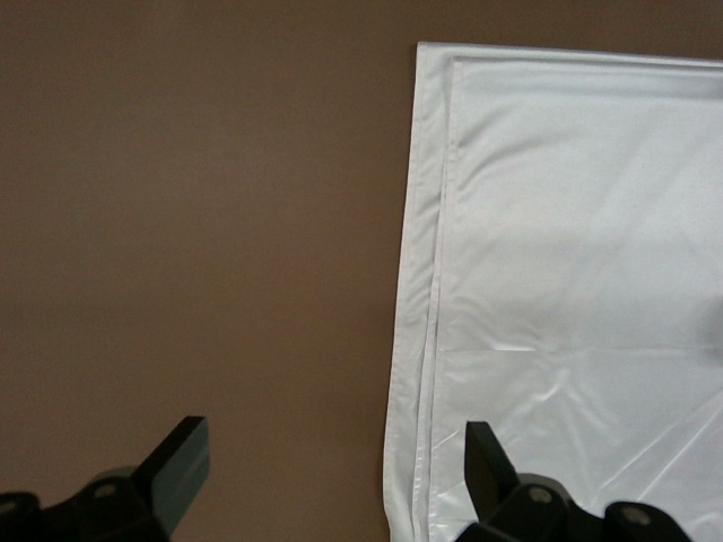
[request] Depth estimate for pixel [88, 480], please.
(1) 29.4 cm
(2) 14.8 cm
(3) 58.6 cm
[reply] 3
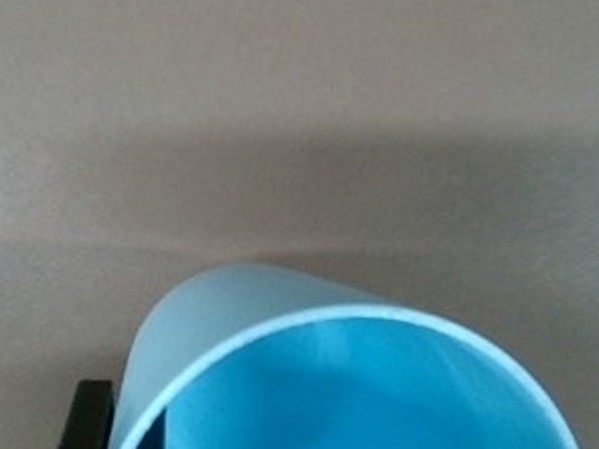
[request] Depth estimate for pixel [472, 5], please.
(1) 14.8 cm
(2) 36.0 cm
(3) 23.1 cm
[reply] 3
